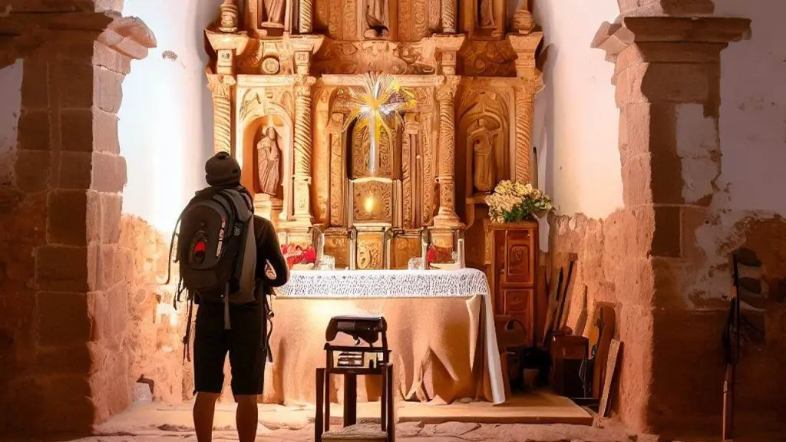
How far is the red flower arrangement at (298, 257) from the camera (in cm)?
689.5
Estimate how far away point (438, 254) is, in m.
6.980
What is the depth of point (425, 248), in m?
6.883
